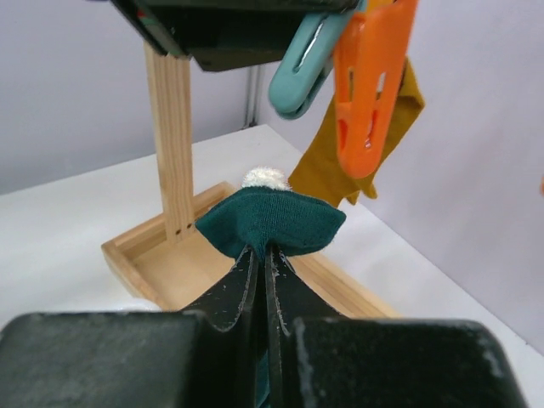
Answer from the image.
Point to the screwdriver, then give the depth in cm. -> can't see any screwdriver
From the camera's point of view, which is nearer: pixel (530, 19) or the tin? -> no tin visible
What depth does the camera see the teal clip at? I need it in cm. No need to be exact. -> 12
